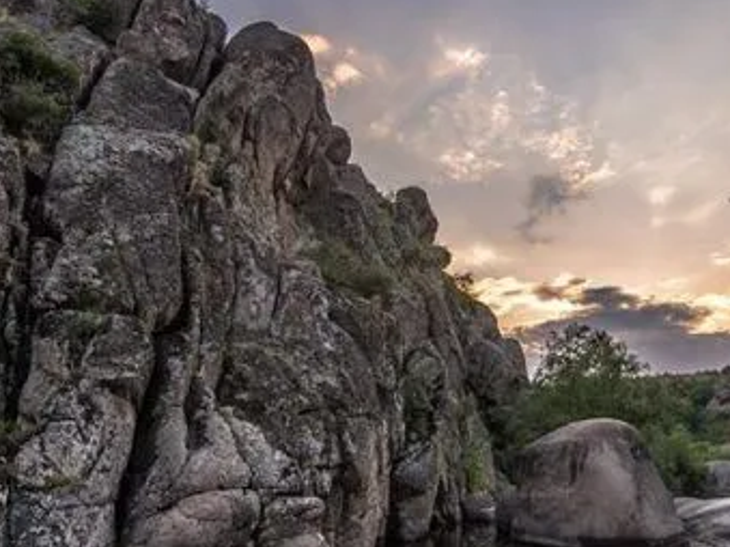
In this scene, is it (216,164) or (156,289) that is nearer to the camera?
(156,289)

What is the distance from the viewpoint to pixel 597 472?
33814 mm

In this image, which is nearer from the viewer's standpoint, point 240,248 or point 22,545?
point 22,545

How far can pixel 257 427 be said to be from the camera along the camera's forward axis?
70.4ft

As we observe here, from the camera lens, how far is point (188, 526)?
18.0m

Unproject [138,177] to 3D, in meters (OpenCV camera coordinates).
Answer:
(-6.20, -2.65, 21.72)

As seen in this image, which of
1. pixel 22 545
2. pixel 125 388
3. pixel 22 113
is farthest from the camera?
pixel 22 113

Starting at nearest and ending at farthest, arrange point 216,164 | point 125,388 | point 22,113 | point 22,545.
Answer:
point 22,545 → point 125,388 → point 22,113 → point 216,164

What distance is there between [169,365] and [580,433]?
22.7 m

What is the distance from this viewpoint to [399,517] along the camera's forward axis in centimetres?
3353

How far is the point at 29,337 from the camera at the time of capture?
60.5 feet

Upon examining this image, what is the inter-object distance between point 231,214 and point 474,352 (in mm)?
35453

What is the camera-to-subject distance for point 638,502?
32.7 m

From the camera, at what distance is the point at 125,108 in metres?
26.5

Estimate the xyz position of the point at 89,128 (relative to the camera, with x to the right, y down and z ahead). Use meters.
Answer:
(-7.82, -4.15, 22.52)

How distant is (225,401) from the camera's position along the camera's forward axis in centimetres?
2188

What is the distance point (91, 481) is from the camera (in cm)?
1712

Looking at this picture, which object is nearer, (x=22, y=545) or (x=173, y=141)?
(x=22, y=545)

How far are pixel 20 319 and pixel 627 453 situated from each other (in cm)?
2670

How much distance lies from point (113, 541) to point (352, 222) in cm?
2766

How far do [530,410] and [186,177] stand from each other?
37.0 meters

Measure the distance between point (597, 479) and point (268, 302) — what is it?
17.8 m

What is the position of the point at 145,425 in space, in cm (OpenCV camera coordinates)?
(-530, 371, 1906)
